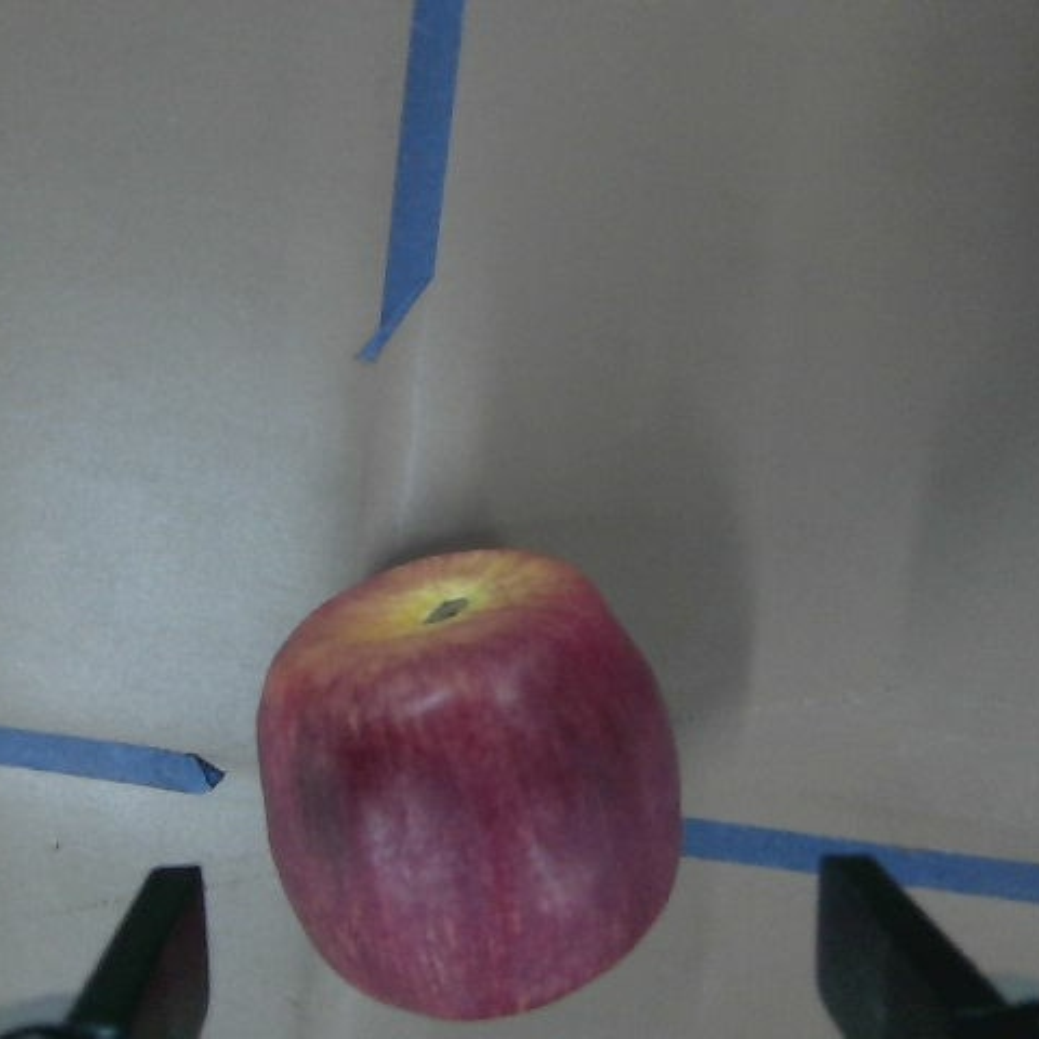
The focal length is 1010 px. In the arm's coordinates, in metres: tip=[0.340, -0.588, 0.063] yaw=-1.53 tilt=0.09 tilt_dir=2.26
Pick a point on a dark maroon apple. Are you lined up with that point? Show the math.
Dark maroon apple: at (466, 756)
Going straight down, the gripper lands at: (504, 882)
Gap right in the picture ≈ -0.005 m
Gap up in the picture ≈ 0.021 m
Picture right, in the arm's axes = (cos(yaw), sin(yaw)) = (cos(-1.53), sin(-1.53)) = (0.041, -0.999)
Picture up, in the arm's axes = (-sin(yaw), cos(yaw)) = (0.999, 0.041)
Move = gap right × picture right + gap up × picture up = -0.005 × (0.041, -0.999) + 0.021 × (0.999, 0.041) = (0.021, 0.006) m
Target = tip + move = (0.340, -0.588) + (0.021, 0.006) = (0.361, -0.582) m
Distance to move = √(0.021² + 0.006²) = 0.022 m
Lined up (within 0.02 m)? 0.022 ≥ 0.02, so no
